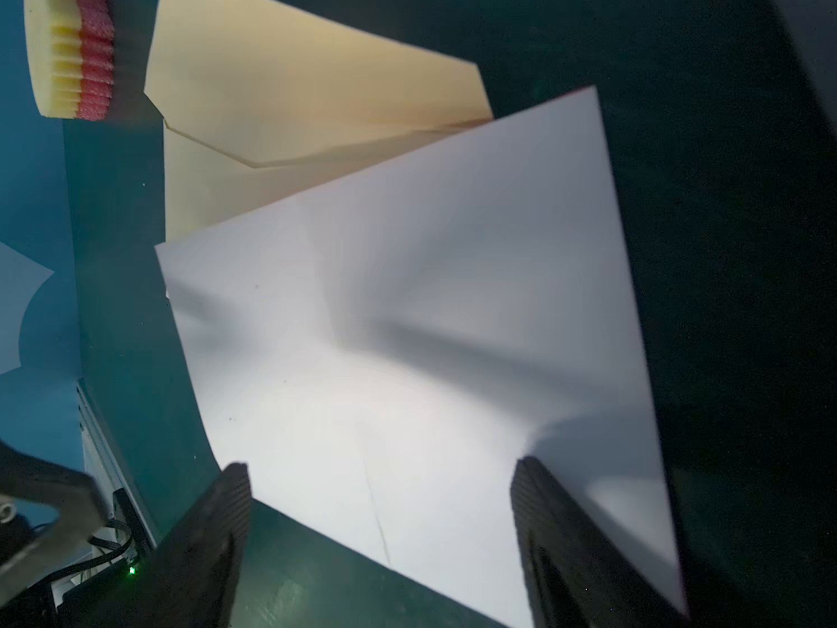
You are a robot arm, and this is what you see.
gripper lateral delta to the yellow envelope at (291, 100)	Left by 3cm
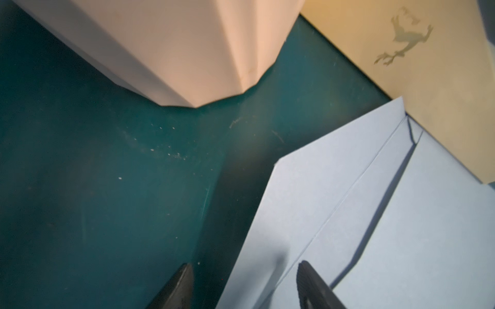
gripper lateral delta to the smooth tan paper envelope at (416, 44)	Right by 12cm
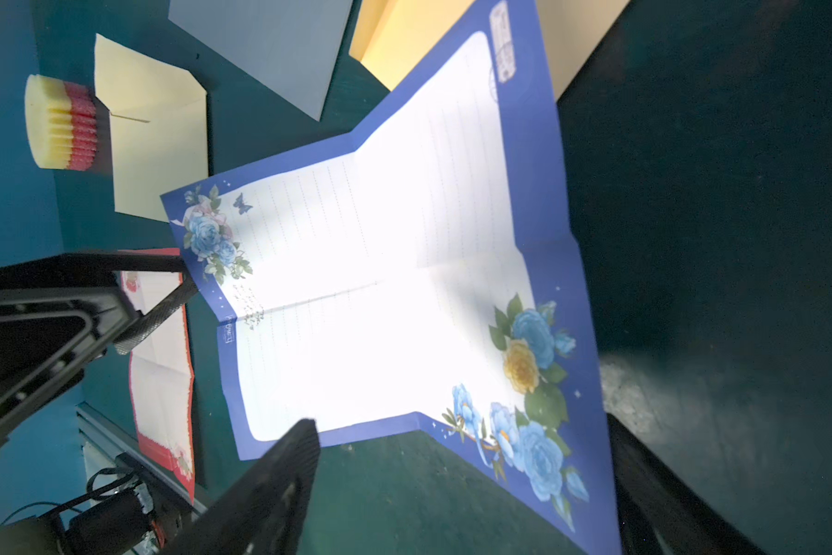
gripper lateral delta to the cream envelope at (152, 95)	Left by 28cm
